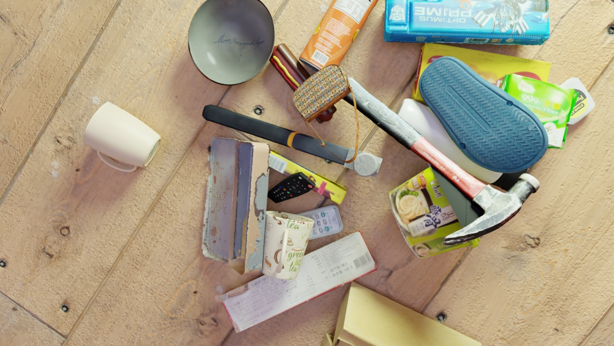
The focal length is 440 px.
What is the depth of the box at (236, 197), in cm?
73.9
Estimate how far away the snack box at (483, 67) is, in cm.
71.5
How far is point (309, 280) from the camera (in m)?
0.749
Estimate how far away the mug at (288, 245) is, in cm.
69.9
